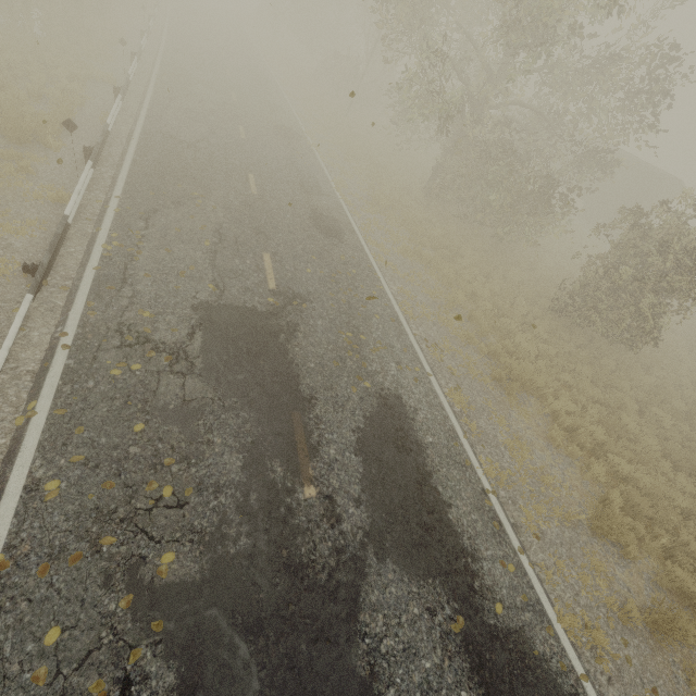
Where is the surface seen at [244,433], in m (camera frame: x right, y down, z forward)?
(-1.68, 1.38, 5.63)

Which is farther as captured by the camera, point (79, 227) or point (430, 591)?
point (79, 227)

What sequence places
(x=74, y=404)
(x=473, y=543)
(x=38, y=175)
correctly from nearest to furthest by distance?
(x=74, y=404)
(x=473, y=543)
(x=38, y=175)

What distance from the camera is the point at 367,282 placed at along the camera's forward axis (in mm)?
10359

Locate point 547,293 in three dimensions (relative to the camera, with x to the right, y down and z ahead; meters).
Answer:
(8.40, -2.31, 14.64)

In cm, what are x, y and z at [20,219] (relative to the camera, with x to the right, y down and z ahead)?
(-704, -277, 747)

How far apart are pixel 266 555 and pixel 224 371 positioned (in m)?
3.11

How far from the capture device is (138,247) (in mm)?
7867

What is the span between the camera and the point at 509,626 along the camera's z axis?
5.10 metres

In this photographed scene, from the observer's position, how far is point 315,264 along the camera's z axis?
9.88 m

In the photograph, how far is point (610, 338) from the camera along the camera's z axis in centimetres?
1311

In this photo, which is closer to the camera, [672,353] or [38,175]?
[38,175]

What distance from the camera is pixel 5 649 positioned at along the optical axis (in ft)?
11.0

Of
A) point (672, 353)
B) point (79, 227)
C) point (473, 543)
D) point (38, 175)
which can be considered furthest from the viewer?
point (672, 353)

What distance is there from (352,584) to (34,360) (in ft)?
19.3

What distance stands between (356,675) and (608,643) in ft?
14.0

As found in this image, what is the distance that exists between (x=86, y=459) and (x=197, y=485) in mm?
1477

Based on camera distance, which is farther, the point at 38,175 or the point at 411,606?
the point at 38,175

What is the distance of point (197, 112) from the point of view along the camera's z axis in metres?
14.9

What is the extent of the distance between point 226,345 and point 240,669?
15.7 feet

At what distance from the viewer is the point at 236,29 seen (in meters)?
34.3

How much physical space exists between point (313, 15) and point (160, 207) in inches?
1364

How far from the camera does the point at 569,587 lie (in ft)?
20.1
